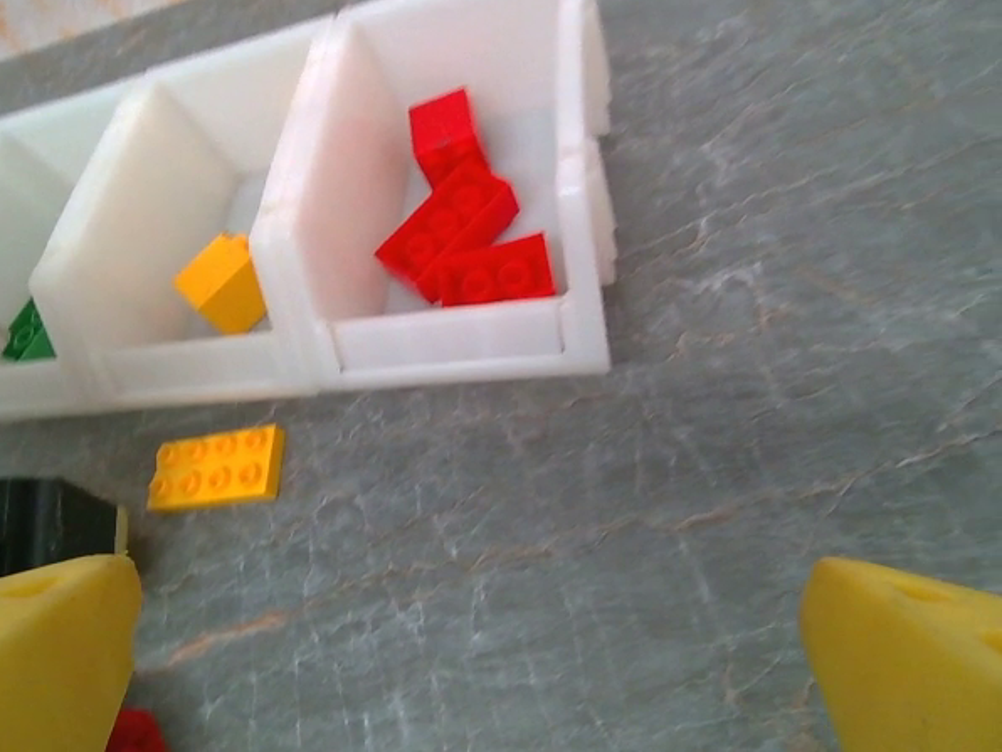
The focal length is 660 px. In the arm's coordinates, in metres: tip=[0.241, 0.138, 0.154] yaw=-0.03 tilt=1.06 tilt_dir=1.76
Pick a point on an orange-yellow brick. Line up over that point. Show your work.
Orange-yellow brick: at (222, 466)
Going straight down, the gripper lands at: (638, 680)
Gap right in the picture ≈ -0.170 m
Gap up in the picture ≈ 0.091 m
Picture right, in the arm's axes = (cos(yaw), sin(yaw)) = (cos(-0.03), sin(-0.03)) = (1.000, -0.030)
Picture up, in the arm's axes = (-sin(yaw), cos(yaw)) = (0.030, 1.000)
Move = gap right * picture right + gap up * picture up = -0.170 * (1.000, -0.030) + 0.091 * (0.030, 1.000) = (-0.167, 0.096) m
Goal = tip + move = (0.241, 0.138) + (-0.167, 0.096) = (0.074, 0.234) m
Distance to move = sqrt((-0.167)^2 + 0.096^2) = 0.193 m
Lined up before the move (within 0.02 m)? 0.193 >= 0.02, so no
